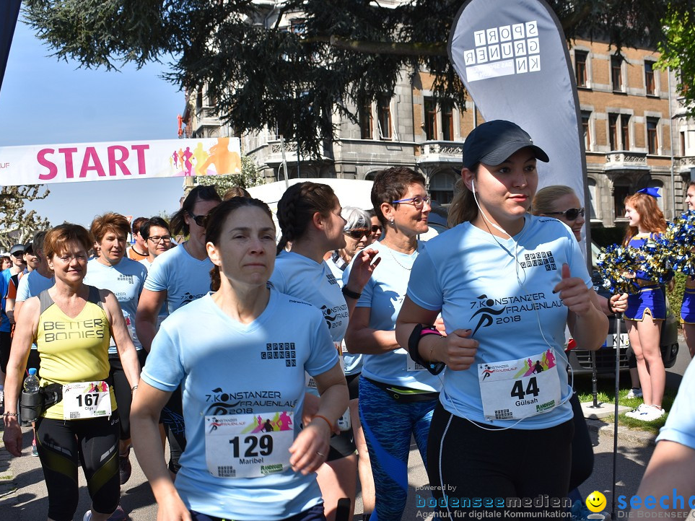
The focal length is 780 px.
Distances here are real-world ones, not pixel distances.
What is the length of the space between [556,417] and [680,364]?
767 cm

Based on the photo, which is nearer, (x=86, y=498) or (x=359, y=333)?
(x=359, y=333)

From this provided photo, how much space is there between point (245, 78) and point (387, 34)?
2.48m

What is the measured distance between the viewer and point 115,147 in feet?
40.4

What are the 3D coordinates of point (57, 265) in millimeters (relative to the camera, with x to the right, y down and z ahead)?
(-1717, 32, 4627)

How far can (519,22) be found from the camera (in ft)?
22.1

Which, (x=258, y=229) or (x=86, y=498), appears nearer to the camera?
(x=258, y=229)

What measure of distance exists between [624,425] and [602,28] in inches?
306

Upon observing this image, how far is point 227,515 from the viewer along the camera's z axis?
255 cm

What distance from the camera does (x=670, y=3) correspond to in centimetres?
1156

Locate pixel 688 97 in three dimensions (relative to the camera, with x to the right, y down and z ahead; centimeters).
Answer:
(1212, -578, 2727)

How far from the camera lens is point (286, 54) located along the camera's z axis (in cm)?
1273

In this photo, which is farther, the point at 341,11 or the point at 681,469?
the point at 341,11

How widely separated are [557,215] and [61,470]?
3.08m

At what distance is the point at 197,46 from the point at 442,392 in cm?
1117

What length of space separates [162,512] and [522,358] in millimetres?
1307

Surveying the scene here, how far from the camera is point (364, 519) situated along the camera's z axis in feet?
14.6

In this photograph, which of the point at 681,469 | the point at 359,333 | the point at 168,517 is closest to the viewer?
the point at 681,469

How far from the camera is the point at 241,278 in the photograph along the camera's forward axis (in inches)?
108

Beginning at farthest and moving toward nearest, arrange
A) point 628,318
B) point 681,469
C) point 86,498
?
point 628,318
point 86,498
point 681,469

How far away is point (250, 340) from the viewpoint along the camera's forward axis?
2.66 metres

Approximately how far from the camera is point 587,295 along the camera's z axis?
8.63 ft

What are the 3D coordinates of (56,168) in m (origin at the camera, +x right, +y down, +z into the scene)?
(-4.59, -1.45, 12.35)
